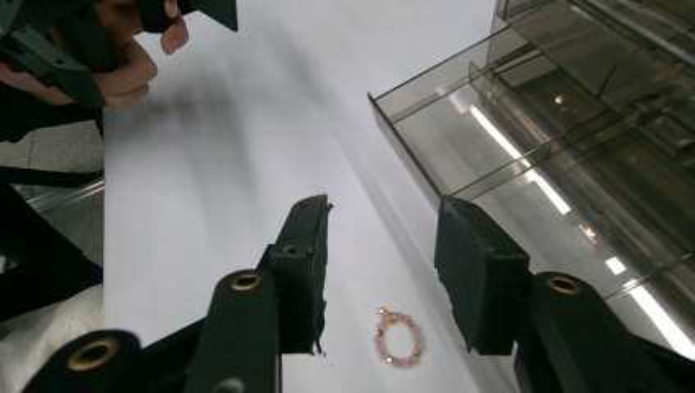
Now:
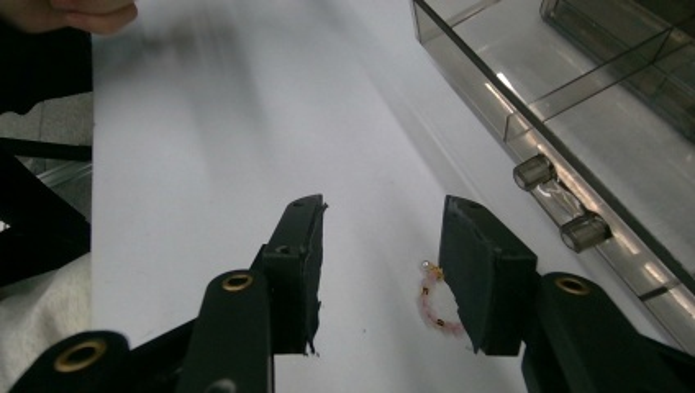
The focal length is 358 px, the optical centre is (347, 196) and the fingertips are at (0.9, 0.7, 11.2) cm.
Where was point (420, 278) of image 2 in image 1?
[377, 322]
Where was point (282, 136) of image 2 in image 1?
[269, 197]
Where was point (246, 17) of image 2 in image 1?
[240, 87]
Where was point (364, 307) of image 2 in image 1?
[332, 345]
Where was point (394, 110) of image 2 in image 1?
[360, 178]
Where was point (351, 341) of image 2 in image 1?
[322, 374]
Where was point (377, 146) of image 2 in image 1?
[347, 209]
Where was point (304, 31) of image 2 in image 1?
[289, 103]
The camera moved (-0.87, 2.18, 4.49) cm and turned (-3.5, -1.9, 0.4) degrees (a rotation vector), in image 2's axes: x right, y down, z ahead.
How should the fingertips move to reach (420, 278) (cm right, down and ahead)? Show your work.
In image 1: (377, 322)
Lens distortion: small
Without the rotation = (377, 322) rotated by (3.5, 1.9, -0.4) degrees = (389, 298)
Parallax in x = 389 - 420 = -31 px
Pixels from centre = 389 - 347 = 42 px
Depth = (focal length * move right - pixels from centre * move ahead) / parallax = (358 * (-0.87) - 42 * 4.49) / (-31) = (-311.46 - 188.58) / (-31) = -500.04 / (-31) = 16.1 cm
Right of the camera = (x - centre x) * depth / focal length = (420 - 347) * 16.1 / 358 = 3.3 cm
Down from the camera = (y - centre y) * depth / focal length = (278 - 196) * 16.1 / 358 = 3.7 cm
Offset = (right, down, depth) - fingertips = (3.3, 3.7, 16.1) - (0.9, 0.7, 11.2) = (2.4, 3.0, 4.9) cm
Would the fingertips close on that exact spot? no
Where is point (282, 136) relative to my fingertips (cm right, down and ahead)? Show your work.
In image 1: (269, 197)
Lens distortion: small
Without the rotation = (269, 197) rotated by (3.5, 1.9, -0.4) degrees = (281, 176)
Parallax in y = 176 - 136 = 40 px
Pixels from centre = 176 - 196 = -20 px
Depth = (focal length * move down - pixels from centre * move ahead) / parallax = (358 * 2.18 - (-20) * 4.49) / 40 = (780.44 - (-89.8)) / 40 = 870.24 / 40 = 21.8 cm
Right of the camera = (x - centre x) * depth / focal length = (282 - 347) * 21.8 / 358 = -4.0 cm
Down from the camera = (y - centre y) * depth / focal length = (136 - 196) * 21.8 / 358 = -3.7 cm
Offset = (right, down, depth) - fingertips = (-4.0, -3.7, 21.8) - (0.9, 0.7, 11.2) = (-4.9, -4.4, 10.6) cm
Would the fingertips close on that exact spot? no
